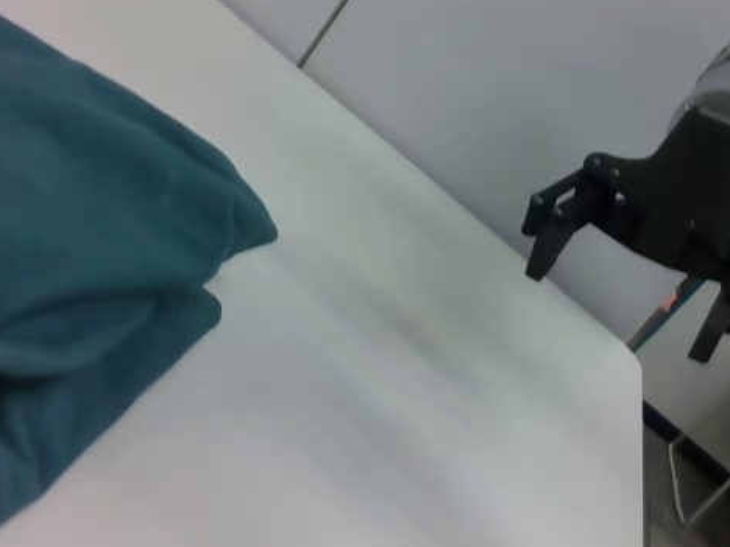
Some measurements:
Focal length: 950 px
distance camera to point (660, 538) (inches)	105
depth order point (125, 346) vs point (359, 413) - farther	point (359, 413)
point (604, 69) range from camera (inches)	31
point (409, 544) depth estimate (inches)	16
camera-to-point (560, 360) distance (inches)	28
direct distance point (125, 346)–point (409, 544) (inches)	6
distance camera to point (685, 75) (inches)	30
